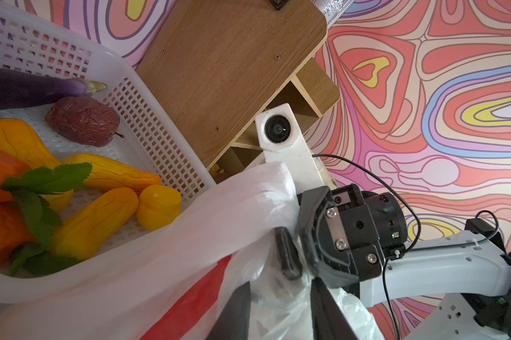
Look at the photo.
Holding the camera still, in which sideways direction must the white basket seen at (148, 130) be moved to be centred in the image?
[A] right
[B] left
A
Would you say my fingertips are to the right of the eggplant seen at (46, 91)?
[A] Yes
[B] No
A
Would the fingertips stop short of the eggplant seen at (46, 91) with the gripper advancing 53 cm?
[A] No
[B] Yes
A
